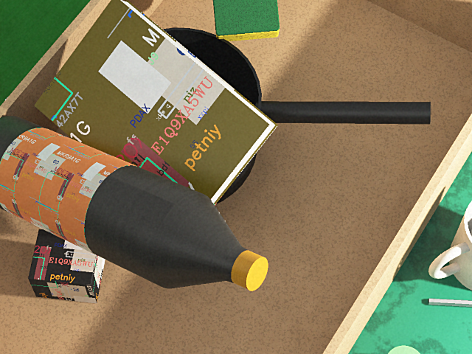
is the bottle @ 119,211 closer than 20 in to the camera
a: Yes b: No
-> b
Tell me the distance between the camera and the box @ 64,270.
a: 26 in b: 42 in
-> b
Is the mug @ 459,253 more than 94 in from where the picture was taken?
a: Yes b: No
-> b
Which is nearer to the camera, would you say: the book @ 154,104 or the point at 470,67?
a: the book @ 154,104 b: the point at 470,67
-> a
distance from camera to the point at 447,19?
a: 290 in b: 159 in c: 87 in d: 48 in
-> d
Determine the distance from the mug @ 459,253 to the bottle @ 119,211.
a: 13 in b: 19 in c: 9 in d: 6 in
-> a
